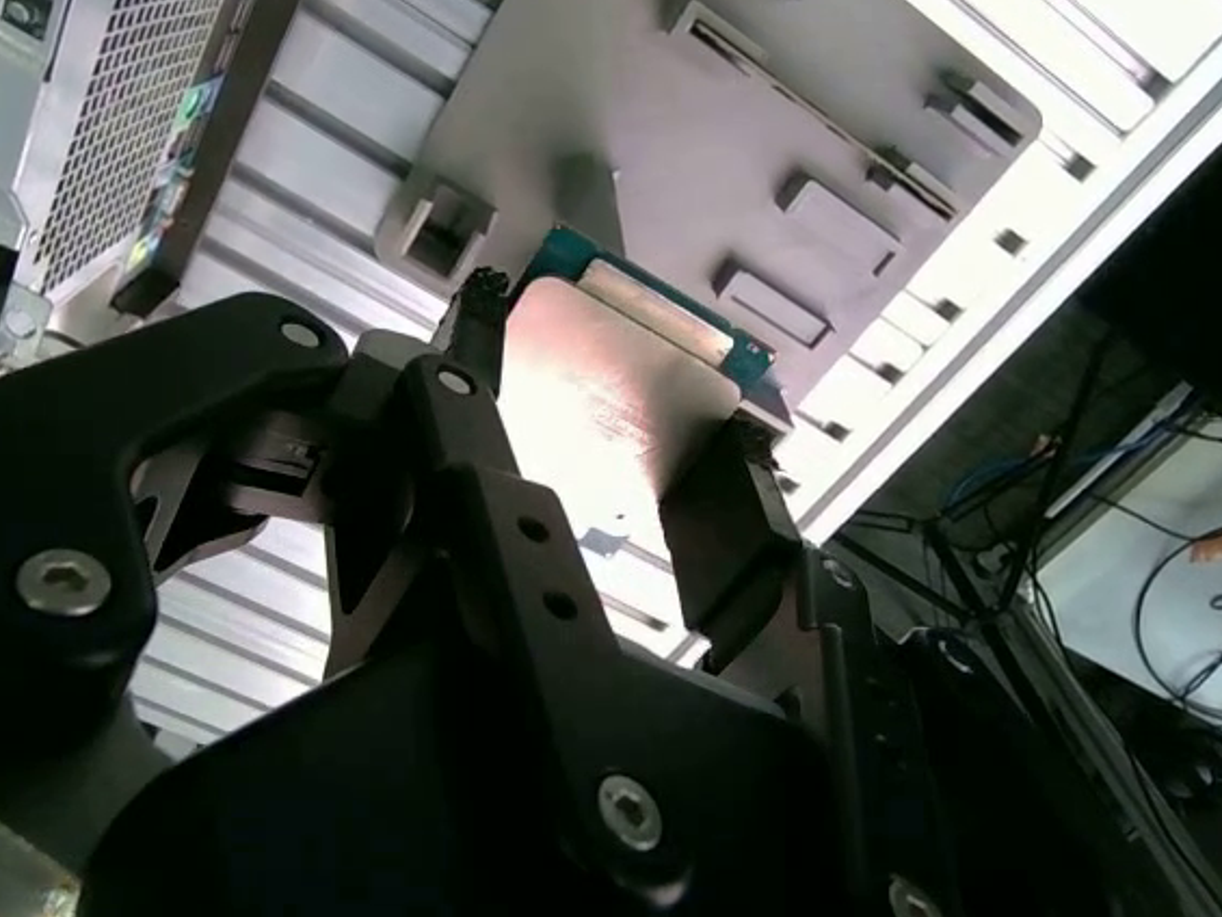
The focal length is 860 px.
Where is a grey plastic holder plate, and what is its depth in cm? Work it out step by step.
Position in the image: (582, 74)
Edge pixels: (486, 34), (913, 272)
Apparent size = √((913 - 486)² + (272 - 34)²) = 489 px
Actual size ≈ 21.5 cm
Depth = focal length × actual size / apparent size = 860 × 21.5 / 489 = 37.8 cm
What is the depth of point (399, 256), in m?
0.354
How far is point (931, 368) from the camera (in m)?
0.424
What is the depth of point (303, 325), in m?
0.108
